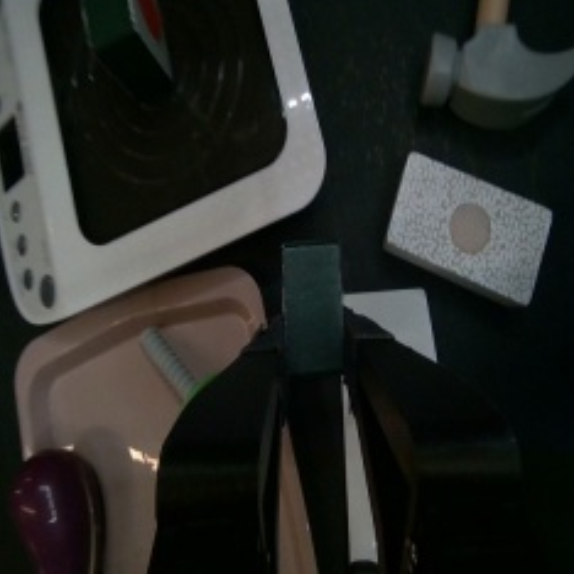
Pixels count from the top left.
**Question:** Measure the straight-line distance from pixel (52, 77) to pixel (435, 18).
A) 30.8 cm
B) 20.8 cm
**Answer:** B) 20.8 cm

**Question:** camera to pixel (52, 77) distance pls
A) 20.6 cm
B) 11.3 cm
C) 37.4 cm
**Answer:** A) 20.6 cm

**Question:** What distance is pixel (79, 170) from the camera at?
A) 20.2 cm
B) 43.8 cm
C) 9.4 cm
D) 4.3 cm
**Answer:** A) 20.2 cm

**Question:** Which has the larger distance to the camera, pixel (408, 231) or pixel (121, 354)?
A) pixel (408, 231)
B) pixel (121, 354)
**Answer:** B) pixel (121, 354)

**Question:** I want to know how far pixel (393, 60) is from the camera.
A) 11.5 cm
B) 21.0 cm
**Answer:** B) 21.0 cm

**Question:** What depth does the camera see pixel (23, 526) at?
A) 64.1 cm
B) 35.2 cm
C) 19.3 cm
**Answer:** C) 19.3 cm

**Question:** Distance from pixel (23, 526) to pixel (79, 170)?
A) 13.7 cm
B) 21.1 cm
C) 50.1 cm
D) 32.5 cm
**Answer:** A) 13.7 cm

**Question:** How far off is pixel (435, 18) from whoever took this picture?
A) 20.9 cm
B) 5.3 cm
C) 10.5 cm
**Answer:** A) 20.9 cm

